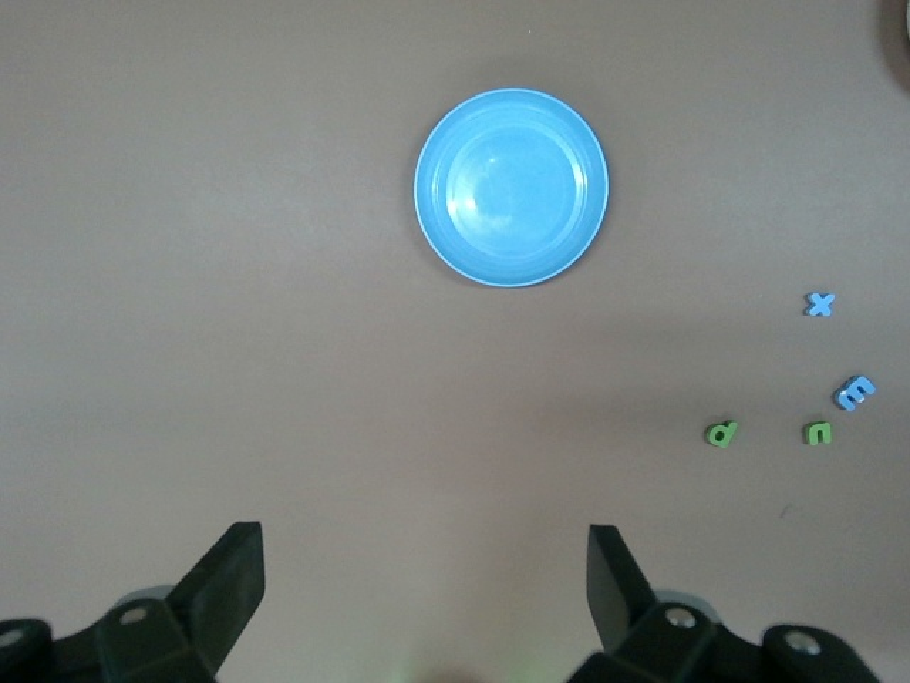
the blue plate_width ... 20.2 cm
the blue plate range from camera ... 58.4 cm
